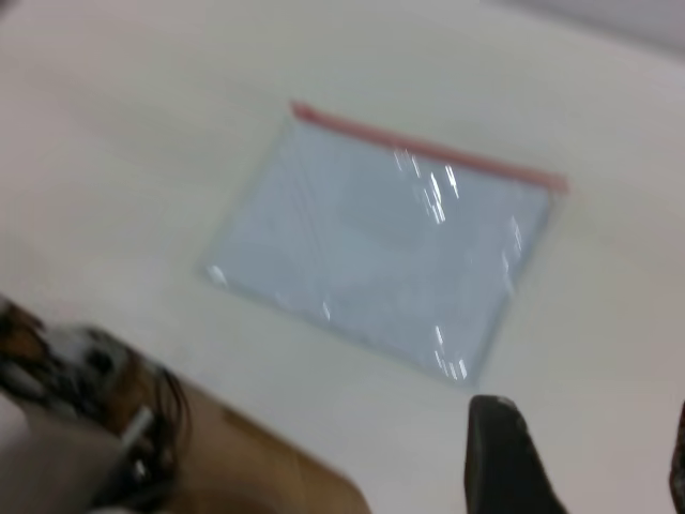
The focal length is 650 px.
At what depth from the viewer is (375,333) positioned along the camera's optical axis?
2.070 feet

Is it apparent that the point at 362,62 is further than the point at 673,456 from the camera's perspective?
Yes

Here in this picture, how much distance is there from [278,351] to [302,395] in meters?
0.051

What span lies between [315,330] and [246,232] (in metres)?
0.138

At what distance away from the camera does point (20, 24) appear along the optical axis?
887 mm

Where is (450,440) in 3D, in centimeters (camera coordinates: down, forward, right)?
(15.8, 58.1, 10.1)

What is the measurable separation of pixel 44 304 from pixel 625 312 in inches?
23.17

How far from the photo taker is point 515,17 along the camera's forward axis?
750 mm

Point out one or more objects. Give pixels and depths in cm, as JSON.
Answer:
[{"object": "bag", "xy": [385, 246], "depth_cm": 66.4}]

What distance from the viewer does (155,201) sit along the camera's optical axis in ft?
2.422

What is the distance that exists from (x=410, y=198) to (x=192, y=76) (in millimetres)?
325

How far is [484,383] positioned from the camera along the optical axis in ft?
1.953

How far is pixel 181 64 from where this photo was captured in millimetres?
813

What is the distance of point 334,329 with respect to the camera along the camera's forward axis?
640mm

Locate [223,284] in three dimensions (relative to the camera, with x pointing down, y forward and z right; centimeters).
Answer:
(2.3, 68.2, -11.9)

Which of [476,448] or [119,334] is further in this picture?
[119,334]

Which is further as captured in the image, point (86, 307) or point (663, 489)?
point (86, 307)

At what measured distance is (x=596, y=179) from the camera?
655 mm
